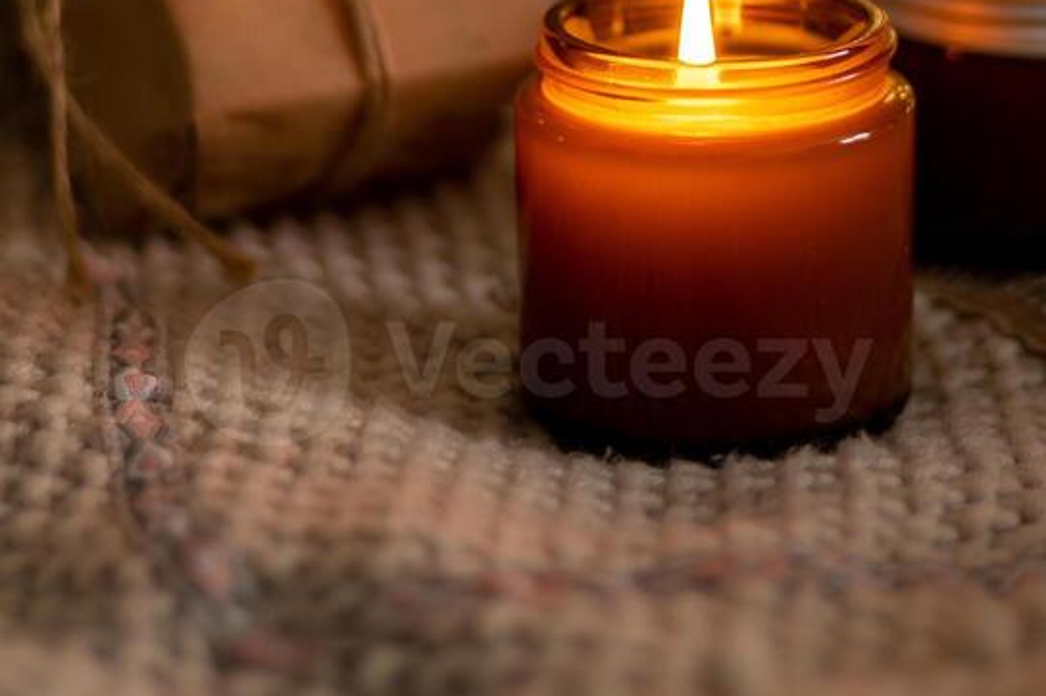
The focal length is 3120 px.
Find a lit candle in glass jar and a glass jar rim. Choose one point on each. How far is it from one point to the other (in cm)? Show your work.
Lit candle in glass jar: at (714, 214), depth ≈ 57.1 cm
Glass jar rim: at (733, 8), depth ≈ 62.6 cm
Offset in the image plane ≈ 3.7 cm
Depth offset = 62.6 - 57.1 = 5.5 cm
Total distance = √(offset in the image plane² + depth offset²) = √(3.7² + 5.5²) = 6.6 cm
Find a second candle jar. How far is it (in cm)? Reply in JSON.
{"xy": [1021, 77], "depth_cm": 64.7}
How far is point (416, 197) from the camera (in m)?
0.686
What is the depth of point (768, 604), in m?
0.519
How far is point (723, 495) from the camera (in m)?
0.563
